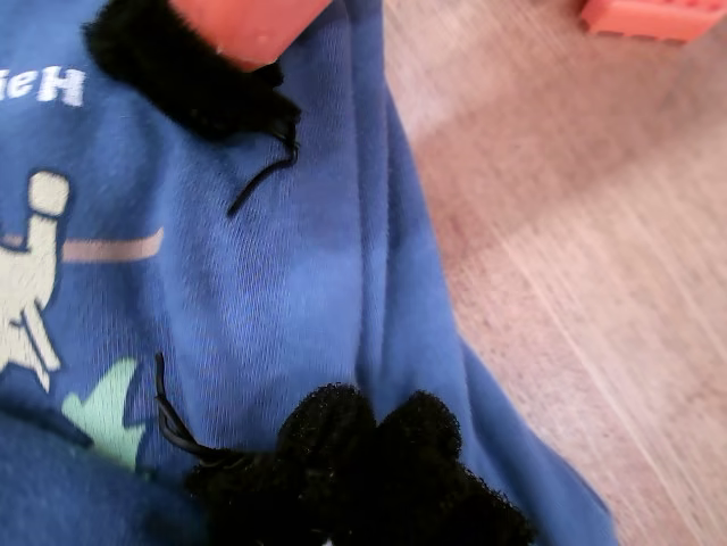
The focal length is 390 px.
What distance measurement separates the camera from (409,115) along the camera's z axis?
15.7cm

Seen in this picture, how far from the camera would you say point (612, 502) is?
0.14m
